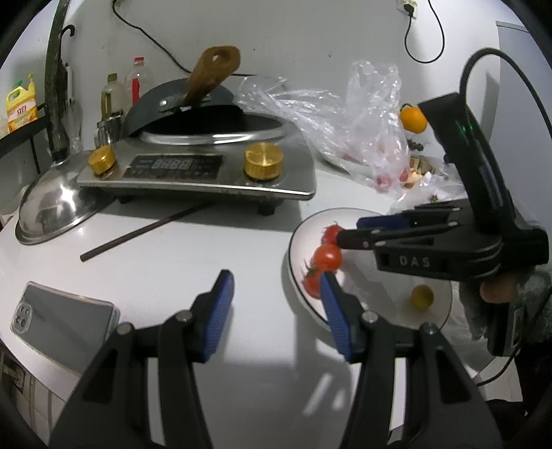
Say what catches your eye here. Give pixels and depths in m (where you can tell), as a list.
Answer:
- phone (65, 314)
- counter (207, 248): 0.219 m

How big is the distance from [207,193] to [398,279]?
227mm

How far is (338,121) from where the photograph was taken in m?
0.409

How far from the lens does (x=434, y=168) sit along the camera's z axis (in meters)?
0.411

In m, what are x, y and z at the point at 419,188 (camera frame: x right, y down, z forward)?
(0.250, -0.060, 0.300)

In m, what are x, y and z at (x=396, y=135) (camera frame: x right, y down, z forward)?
(0.266, -0.191, 0.376)

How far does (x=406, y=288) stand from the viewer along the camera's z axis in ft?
0.602

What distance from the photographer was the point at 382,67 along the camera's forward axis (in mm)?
327

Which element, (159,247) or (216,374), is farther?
(159,247)

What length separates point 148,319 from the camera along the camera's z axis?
0.463 feet

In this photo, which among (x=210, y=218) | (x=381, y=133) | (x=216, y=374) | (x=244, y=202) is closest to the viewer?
(x=216, y=374)

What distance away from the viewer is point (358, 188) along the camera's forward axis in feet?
1.266

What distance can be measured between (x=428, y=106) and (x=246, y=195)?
0.579 feet

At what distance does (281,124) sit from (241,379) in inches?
14.57

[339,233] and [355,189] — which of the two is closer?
[339,233]

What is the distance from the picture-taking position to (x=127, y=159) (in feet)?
0.729

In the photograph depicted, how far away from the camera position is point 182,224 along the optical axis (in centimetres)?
24.7

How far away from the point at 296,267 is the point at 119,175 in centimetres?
23.2
